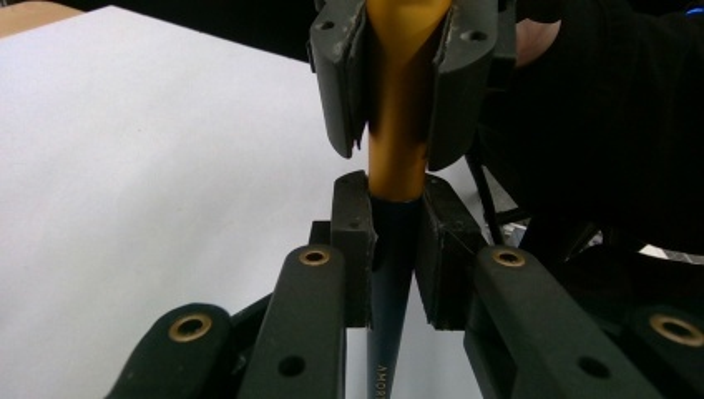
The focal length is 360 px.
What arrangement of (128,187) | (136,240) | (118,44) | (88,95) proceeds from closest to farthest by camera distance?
(136,240)
(128,187)
(88,95)
(118,44)

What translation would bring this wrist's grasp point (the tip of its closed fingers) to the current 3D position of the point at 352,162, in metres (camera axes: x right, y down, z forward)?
(-0.009, -0.037, 0.229)

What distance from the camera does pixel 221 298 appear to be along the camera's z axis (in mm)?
208

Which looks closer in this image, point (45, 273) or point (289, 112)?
point (45, 273)

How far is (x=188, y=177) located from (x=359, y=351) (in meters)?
0.18

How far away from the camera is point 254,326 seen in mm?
69

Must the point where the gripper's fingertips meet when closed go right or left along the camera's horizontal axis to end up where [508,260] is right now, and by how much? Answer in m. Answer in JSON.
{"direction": "right", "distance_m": 0.023}

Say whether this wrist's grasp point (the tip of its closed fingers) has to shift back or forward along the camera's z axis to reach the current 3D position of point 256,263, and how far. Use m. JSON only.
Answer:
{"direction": "forward", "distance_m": 0.120}

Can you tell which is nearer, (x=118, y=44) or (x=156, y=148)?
(x=156, y=148)

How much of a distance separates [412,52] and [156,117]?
1.038 feet

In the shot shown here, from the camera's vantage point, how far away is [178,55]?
0.41 meters

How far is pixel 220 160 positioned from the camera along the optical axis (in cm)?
29.8

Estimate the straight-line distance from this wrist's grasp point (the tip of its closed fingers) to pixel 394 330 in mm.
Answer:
42

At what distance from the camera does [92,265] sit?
204mm

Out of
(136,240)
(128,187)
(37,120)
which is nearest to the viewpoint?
(136,240)

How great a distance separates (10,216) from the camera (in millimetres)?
214

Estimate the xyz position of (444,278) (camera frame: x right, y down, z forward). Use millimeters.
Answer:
(21, 18, 81)

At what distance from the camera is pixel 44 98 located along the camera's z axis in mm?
302

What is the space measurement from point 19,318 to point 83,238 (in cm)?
5.3

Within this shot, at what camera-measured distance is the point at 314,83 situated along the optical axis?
17.34 inches

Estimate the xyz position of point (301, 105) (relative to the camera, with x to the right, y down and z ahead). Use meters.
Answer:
(-0.056, -0.103, 0.396)

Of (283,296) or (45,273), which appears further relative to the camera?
(45,273)

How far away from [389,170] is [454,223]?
1.9 centimetres

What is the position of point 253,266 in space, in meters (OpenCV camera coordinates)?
(-0.063, 0.043, 0.229)

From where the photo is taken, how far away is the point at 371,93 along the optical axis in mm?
75

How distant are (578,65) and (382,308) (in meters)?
0.18

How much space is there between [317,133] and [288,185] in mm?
89
